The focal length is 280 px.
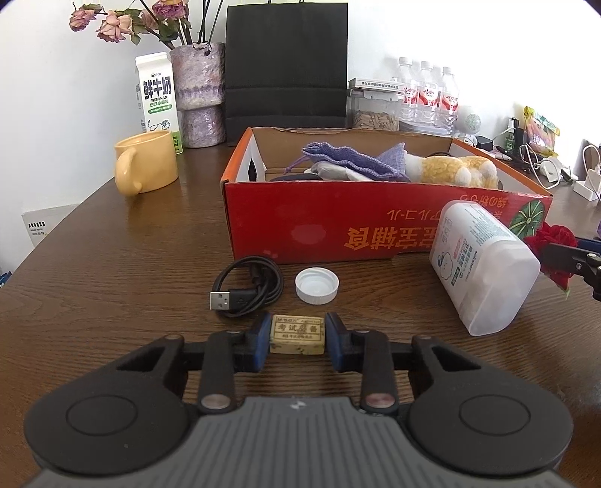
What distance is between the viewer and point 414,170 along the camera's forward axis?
24.8 cm

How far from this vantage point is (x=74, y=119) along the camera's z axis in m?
0.57

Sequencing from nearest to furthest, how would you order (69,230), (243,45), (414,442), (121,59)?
(414,442)
(69,230)
(243,45)
(121,59)

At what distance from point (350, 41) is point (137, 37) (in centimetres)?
48.4

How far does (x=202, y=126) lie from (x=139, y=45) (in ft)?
1.09

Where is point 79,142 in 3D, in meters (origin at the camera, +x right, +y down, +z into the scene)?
(-0.669, -0.330, 0.615)

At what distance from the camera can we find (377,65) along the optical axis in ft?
1.86

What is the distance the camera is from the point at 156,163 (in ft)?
1.16

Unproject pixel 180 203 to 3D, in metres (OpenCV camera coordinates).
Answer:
(-0.148, -0.059, 0.328)

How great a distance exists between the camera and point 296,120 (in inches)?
21.52

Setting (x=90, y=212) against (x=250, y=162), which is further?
(x=90, y=212)

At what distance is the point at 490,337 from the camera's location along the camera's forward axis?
0.16 meters

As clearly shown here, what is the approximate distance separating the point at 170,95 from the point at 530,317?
2.151ft

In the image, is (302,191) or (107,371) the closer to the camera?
(107,371)

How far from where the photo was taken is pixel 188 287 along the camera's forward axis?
204 mm

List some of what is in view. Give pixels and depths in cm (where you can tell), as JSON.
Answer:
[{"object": "coiled black USB cable", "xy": [247, 287]}, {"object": "small beige eraser", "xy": [297, 335], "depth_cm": 14.7}, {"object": "white plastic container", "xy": [484, 264], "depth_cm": 14.2}, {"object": "yellow mug", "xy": [148, 161], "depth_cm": 34.2}, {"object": "white bottle cap", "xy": [316, 285], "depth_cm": 19.5}, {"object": "purple knitted pouch", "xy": [338, 160], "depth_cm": 23.6}]

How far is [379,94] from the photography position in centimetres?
49.6

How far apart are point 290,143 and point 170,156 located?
181mm
